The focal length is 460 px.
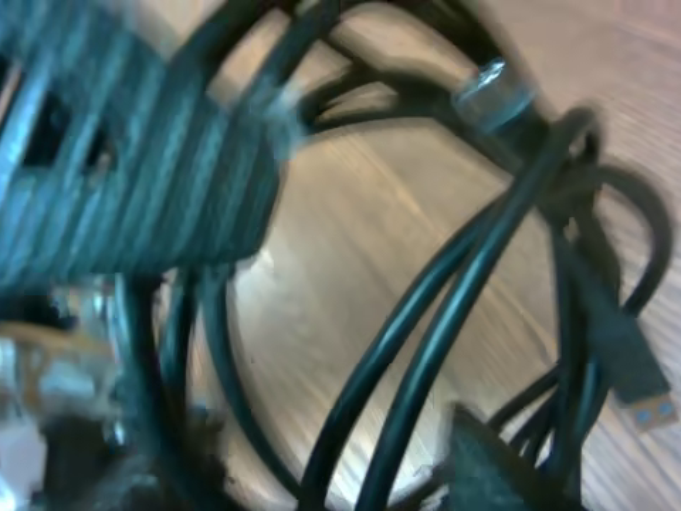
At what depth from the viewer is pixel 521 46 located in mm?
418

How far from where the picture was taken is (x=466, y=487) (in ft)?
0.266

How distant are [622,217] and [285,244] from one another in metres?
0.327

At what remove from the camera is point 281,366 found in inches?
18.37

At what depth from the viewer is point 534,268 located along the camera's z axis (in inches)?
13.67

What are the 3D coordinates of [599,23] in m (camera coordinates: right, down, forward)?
(0.215, -0.193, 0.379)

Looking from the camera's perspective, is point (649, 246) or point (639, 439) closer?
point (639, 439)

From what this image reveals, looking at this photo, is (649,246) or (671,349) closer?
(671,349)

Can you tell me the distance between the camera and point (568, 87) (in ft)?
1.240

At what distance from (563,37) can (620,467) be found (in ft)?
1.111

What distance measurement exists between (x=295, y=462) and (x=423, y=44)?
1.442 ft

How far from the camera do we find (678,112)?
32.2 cm

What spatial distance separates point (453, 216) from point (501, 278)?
0.073 meters

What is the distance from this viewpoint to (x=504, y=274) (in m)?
0.360

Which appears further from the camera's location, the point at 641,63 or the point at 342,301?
the point at 342,301

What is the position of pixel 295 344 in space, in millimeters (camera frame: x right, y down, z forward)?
(-45, 89, 464)

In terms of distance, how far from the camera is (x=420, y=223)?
421mm

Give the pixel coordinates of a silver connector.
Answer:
[491, 85]
